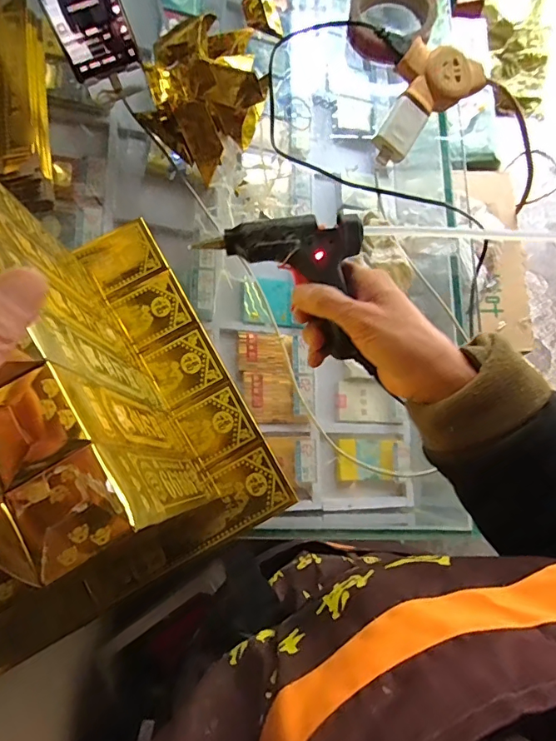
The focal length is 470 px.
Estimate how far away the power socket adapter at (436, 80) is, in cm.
50.5
